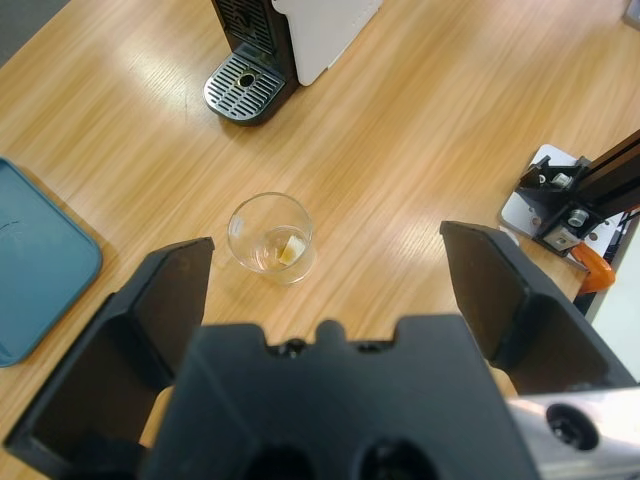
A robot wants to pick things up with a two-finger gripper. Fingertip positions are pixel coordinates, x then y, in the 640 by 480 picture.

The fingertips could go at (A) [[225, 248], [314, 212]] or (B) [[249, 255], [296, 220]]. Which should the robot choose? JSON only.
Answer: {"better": "A", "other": "too_narrow"}

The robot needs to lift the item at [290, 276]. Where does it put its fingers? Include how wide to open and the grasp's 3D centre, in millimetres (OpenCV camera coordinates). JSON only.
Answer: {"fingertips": [[232, 266], [311, 210]], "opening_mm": 90, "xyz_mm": [-50, -20, 277]}

